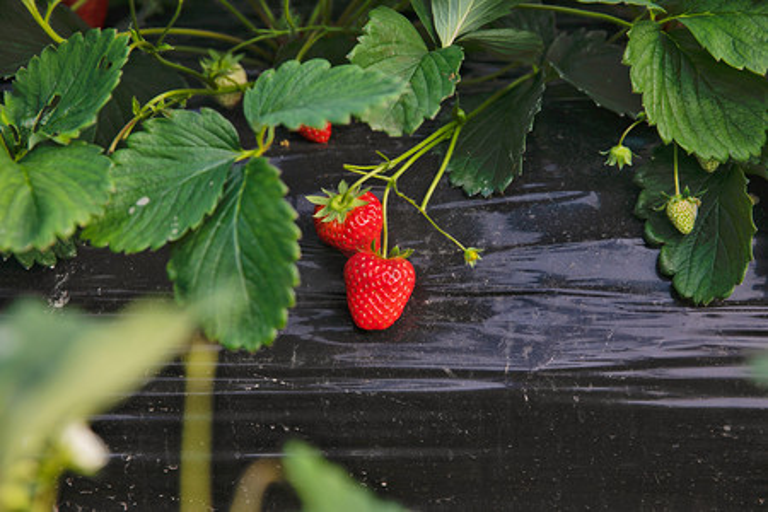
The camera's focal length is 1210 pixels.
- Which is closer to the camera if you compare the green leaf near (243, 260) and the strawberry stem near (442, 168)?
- the green leaf
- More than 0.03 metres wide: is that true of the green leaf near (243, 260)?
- yep
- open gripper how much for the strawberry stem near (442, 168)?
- about 0.002 metres
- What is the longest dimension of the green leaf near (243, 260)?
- about 0.075 metres
